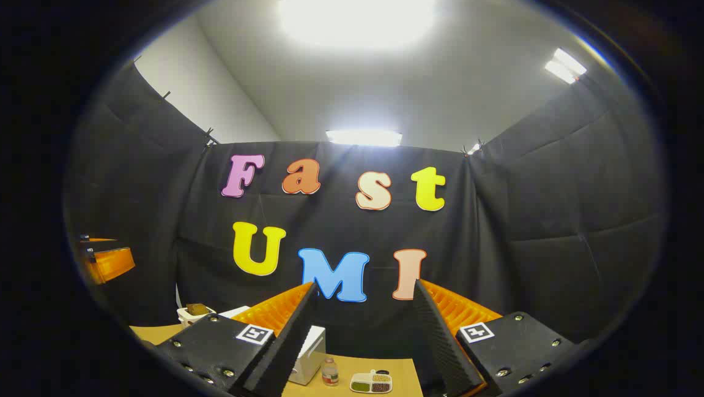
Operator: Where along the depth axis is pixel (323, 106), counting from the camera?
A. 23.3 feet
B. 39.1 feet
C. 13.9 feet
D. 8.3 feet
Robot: D
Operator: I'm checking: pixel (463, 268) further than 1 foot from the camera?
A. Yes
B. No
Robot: A
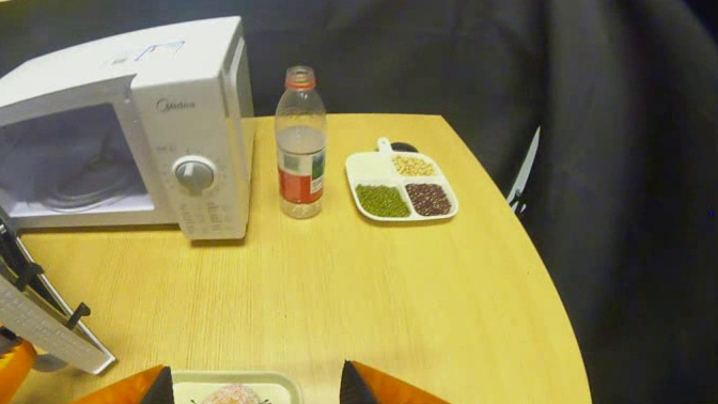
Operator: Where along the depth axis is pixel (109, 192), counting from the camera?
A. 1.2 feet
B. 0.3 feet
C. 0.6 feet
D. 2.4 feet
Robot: A
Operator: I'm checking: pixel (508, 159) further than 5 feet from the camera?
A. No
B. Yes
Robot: A
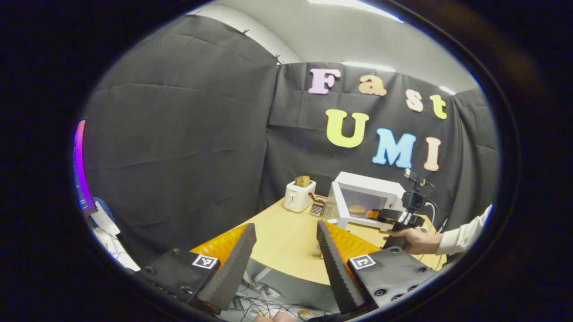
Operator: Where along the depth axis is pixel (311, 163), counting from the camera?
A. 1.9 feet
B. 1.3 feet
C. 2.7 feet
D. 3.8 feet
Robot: D
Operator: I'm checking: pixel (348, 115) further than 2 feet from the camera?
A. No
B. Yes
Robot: B
